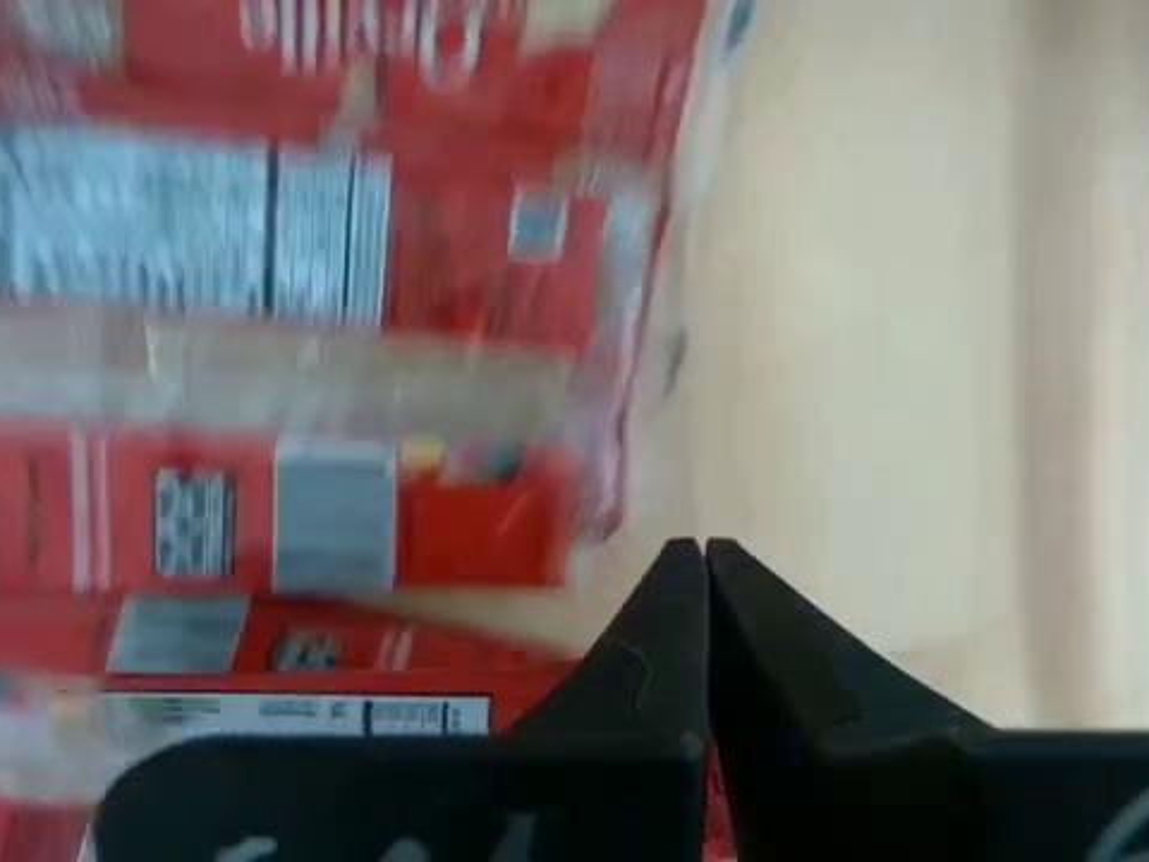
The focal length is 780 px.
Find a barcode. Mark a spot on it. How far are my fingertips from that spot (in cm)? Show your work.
Where the fingertips would meet: at (714, 566), depth ≈ 10.9 cm
Barcode: at (336, 480), depth ≈ 18.5 cm
Forward = object depth - fingertip depth = 18.5 - 10.9 = 7.6 cm
Right of the fingertips ≈ -8.3 cm
Down from the fingertips ≈ -0.8 cm
Straight-line distance = √(forward² + right² + down²) = √(7.6² + (-8.3)² + (-0.8)²) = 11.3 cm
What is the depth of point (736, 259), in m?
0.230
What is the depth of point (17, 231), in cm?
16.2
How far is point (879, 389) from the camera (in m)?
0.248
